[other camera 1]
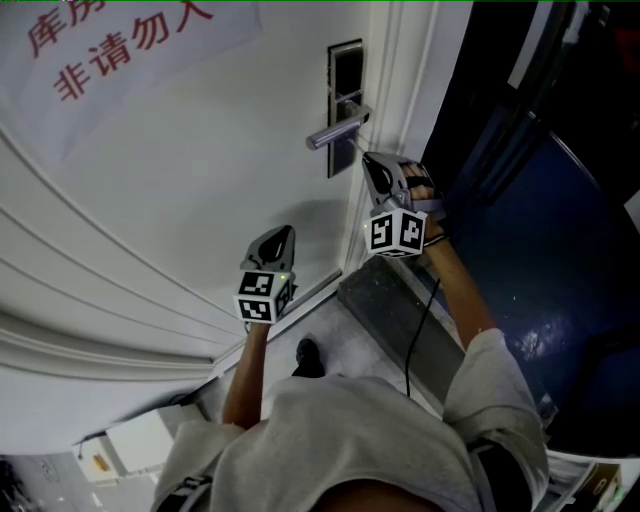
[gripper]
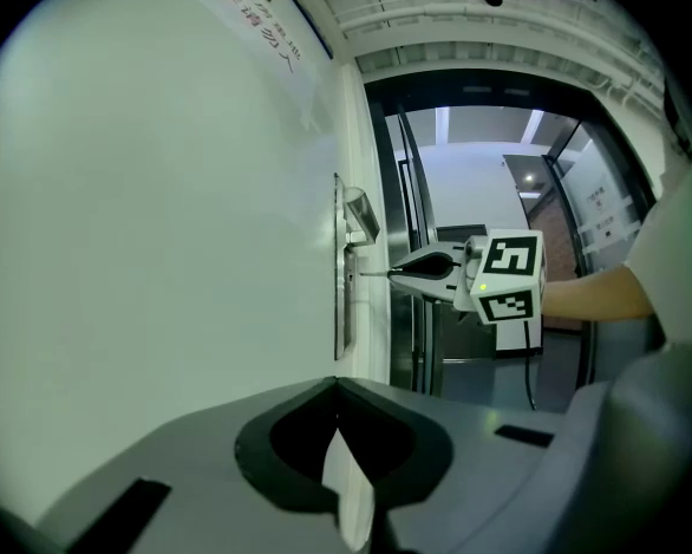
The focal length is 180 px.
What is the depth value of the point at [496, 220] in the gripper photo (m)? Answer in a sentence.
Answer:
The distance from the camera to the point at [496, 220] in the gripper photo is 2.705m.
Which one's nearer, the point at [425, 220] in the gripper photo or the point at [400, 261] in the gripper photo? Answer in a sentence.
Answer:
Checking the point at [425, 220] in the gripper photo against the point at [400, 261] in the gripper photo, the one with less depth is the point at [400, 261] in the gripper photo.
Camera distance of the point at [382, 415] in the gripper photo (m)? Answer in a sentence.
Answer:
The depth at the point at [382, 415] in the gripper photo is 0.064m.
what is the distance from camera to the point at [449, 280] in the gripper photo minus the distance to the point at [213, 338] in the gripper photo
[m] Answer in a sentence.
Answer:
The front-to-back separation from the point at [213, 338] in the gripper photo back to the point at [449, 280] in the gripper photo is 0.119m.
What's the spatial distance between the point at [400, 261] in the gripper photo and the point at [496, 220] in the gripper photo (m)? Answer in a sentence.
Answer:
In the real scene, the point at [400, 261] in the gripper photo and the point at [496, 220] in the gripper photo are separated by 3.778m, point to point.
